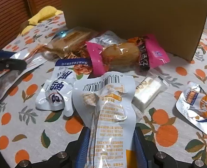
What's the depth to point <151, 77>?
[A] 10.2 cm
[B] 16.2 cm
B
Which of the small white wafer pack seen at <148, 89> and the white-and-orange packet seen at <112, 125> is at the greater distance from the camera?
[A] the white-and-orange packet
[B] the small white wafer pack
B
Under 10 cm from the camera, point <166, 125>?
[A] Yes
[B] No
B
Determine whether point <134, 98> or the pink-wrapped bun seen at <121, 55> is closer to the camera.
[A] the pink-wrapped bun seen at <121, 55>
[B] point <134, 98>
B
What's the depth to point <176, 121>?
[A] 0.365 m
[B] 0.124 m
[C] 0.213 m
B
